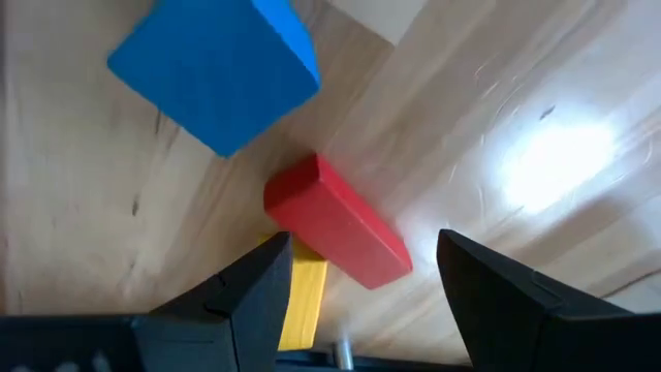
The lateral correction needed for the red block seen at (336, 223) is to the left.
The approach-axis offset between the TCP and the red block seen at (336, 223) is 1.7 cm.
